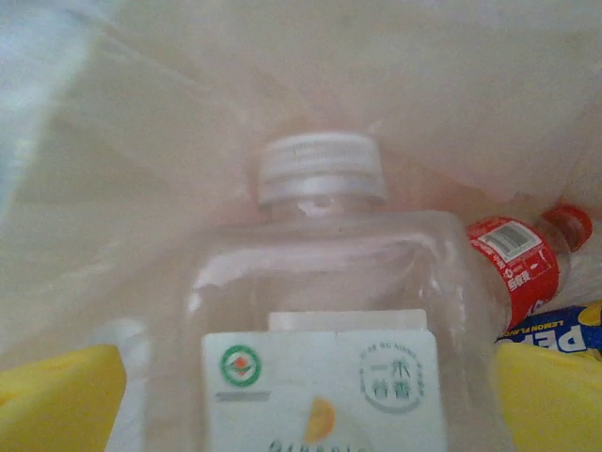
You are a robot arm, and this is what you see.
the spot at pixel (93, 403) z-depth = 8.2 cm
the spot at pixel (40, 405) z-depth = 6.7 cm
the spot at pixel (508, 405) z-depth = 8.8 cm
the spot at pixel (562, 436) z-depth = 7.0 cm
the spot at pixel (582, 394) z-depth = 6.6 cm
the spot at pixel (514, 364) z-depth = 8.4 cm
